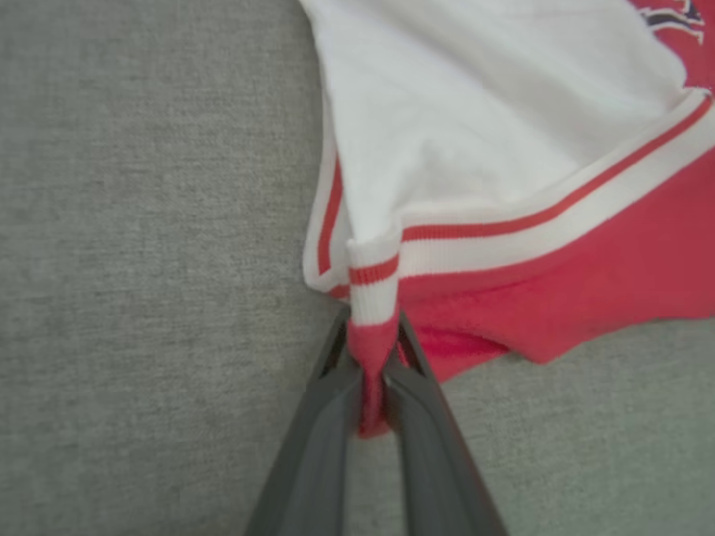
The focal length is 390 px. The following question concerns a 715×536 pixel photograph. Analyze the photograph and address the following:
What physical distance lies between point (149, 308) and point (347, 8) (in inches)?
4.19

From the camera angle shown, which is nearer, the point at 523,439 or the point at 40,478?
the point at 40,478

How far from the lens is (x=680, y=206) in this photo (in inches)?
5.21

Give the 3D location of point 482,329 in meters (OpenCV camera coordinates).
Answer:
(0.037, 0.018, 0.110)

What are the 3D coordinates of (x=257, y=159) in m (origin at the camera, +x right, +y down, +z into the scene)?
(-0.028, -0.030, 0.112)

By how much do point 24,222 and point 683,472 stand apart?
0.219 metres

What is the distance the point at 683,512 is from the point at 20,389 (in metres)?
0.205

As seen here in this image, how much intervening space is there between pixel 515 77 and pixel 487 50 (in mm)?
12

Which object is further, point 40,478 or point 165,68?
point 165,68

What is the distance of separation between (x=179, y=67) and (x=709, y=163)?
0.582ft

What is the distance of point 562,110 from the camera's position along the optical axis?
0.122 meters

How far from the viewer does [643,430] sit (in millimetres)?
123

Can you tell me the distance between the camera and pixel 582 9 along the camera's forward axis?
129 millimetres

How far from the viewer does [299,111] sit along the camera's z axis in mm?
119

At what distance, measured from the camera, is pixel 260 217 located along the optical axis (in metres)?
0.108

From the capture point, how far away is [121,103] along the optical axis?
10.9cm

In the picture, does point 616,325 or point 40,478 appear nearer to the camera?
point 40,478

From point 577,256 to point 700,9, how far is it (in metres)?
0.163

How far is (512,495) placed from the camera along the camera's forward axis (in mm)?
108

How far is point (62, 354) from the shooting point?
0.092 m

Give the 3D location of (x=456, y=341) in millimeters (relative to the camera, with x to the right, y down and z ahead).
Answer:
(30, 22, 112)
